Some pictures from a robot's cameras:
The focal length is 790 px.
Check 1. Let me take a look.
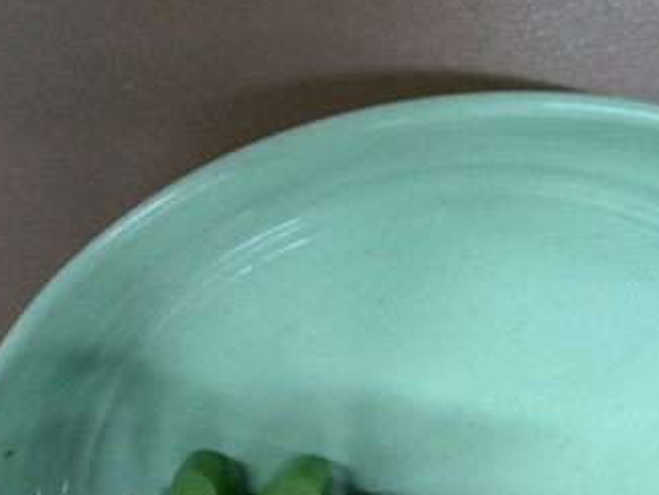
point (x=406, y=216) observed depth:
0.14 metres.
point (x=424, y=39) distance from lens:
0.13 metres.
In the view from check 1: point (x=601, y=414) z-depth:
0.15 metres.
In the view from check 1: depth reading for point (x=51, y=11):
0.13 metres.
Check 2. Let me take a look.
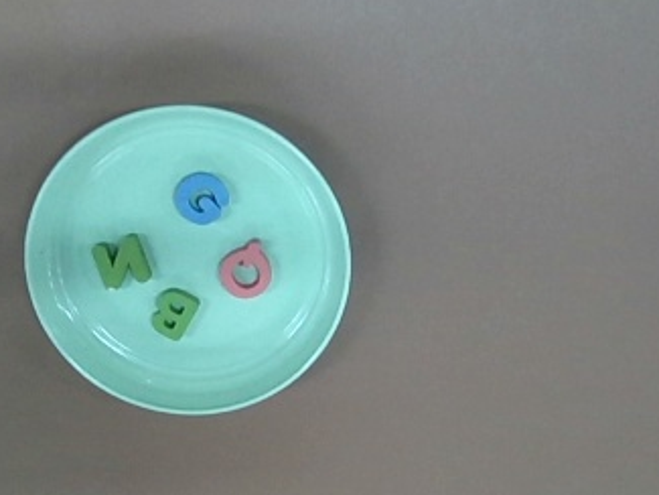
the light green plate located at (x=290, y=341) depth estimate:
0.51 metres.
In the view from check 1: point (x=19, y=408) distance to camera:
0.14 metres.
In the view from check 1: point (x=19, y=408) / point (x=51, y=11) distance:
0.07 metres.
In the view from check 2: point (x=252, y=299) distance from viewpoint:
0.51 metres.
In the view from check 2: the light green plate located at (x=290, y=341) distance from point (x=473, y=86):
0.20 metres.
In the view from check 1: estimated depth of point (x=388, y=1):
0.13 metres.
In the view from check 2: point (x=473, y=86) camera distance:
0.48 metres.
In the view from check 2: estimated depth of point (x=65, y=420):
0.53 metres.
